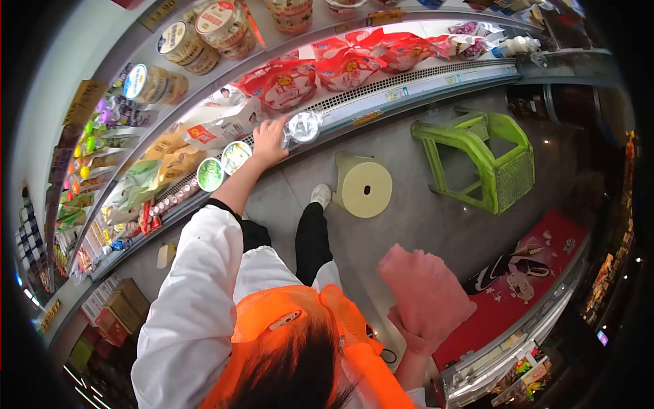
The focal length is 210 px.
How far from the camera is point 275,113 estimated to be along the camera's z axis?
0.630 meters

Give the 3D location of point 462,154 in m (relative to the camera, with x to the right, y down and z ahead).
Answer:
(0.827, -0.308, 1.092)

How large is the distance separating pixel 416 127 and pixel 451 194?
393mm

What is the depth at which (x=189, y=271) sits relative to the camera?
0.177 m

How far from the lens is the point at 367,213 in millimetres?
951

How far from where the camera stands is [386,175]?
89.3 centimetres

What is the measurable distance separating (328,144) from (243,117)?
52.9cm

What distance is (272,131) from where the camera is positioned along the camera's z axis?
46.7 cm

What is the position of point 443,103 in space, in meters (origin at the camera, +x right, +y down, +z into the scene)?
(0.677, -0.596, 1.016)

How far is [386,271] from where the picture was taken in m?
0.374

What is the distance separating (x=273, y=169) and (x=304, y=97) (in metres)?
0.484

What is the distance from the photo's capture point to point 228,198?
327 mm

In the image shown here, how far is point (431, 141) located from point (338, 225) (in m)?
0.690

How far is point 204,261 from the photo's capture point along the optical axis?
200mm

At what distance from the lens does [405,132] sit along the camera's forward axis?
1.039 m

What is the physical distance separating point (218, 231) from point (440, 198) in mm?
1266

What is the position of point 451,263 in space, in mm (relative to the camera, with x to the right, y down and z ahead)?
(957, 473, 1404)
